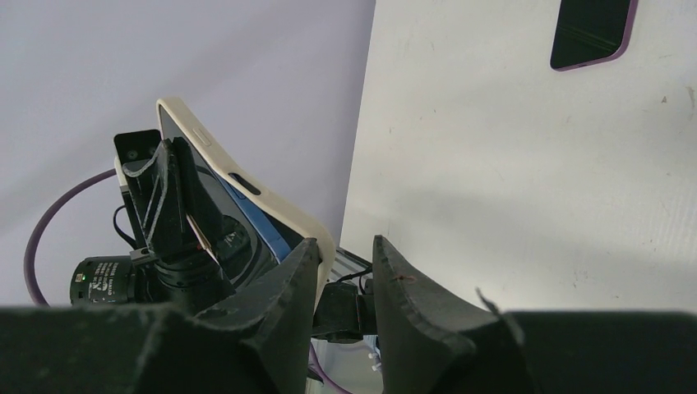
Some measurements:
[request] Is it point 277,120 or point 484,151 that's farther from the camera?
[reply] point 277,120
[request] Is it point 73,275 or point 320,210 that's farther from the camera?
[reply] point 320,210
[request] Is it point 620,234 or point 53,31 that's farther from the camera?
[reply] point 53,31
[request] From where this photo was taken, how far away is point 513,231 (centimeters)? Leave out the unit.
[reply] 38.5
